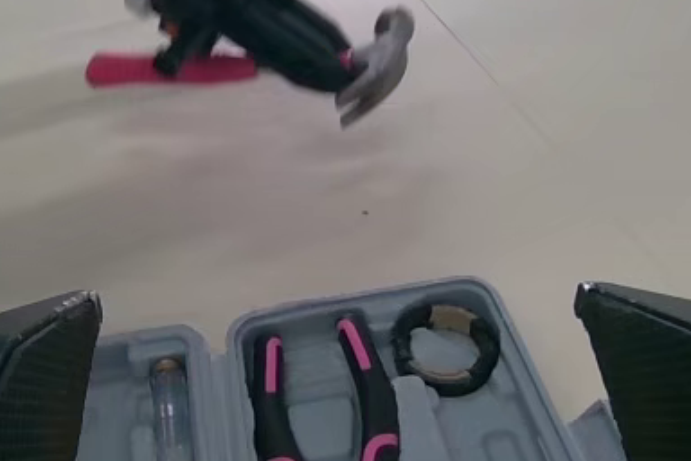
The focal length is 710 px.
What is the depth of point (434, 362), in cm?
29.9
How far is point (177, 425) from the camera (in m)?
0.282
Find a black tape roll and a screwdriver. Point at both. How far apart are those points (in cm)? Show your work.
Black tape roll: at (438, 317), depth ≈ 31.0 cm
Screwdriver: at (170, 382), depth ≈ 29.8 cm
Difference in the image plane ≈ 11.8 cm
Depth difference = 31.0 − 29.8 = 1.2 cm
Distance = √(difference in the image plane² + depth difference²) = √(11.8² + 1.2²) = 11.9 cm
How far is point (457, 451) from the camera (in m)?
0.272
